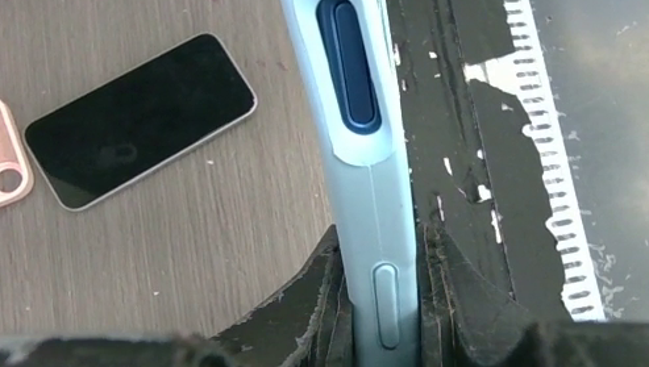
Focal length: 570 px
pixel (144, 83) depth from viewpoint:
16.4 inches
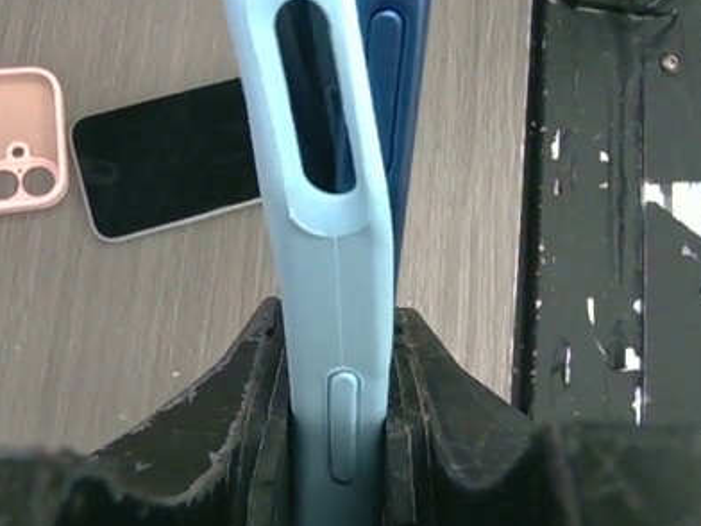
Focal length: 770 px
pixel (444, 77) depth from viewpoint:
17.2 inches
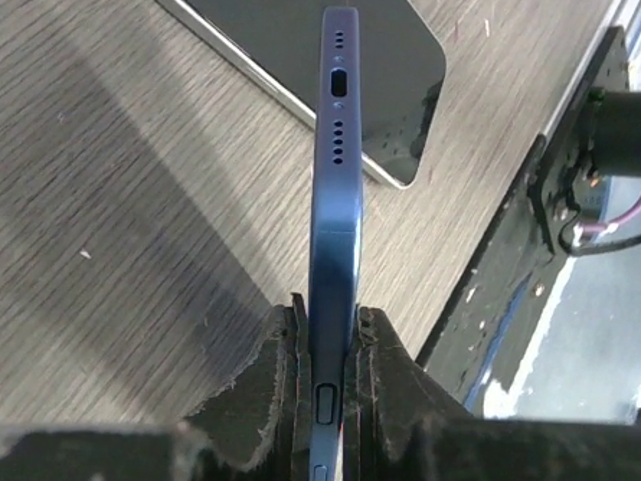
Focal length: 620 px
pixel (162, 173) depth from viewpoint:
7.3 inches
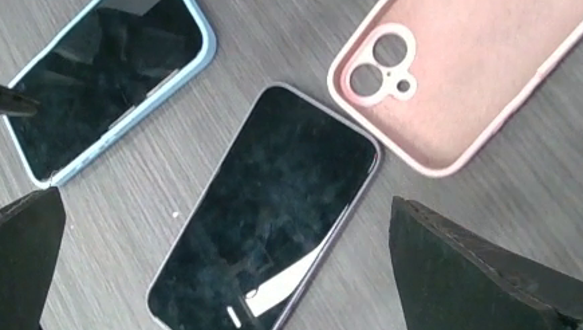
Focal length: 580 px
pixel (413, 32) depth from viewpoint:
10.7 inches
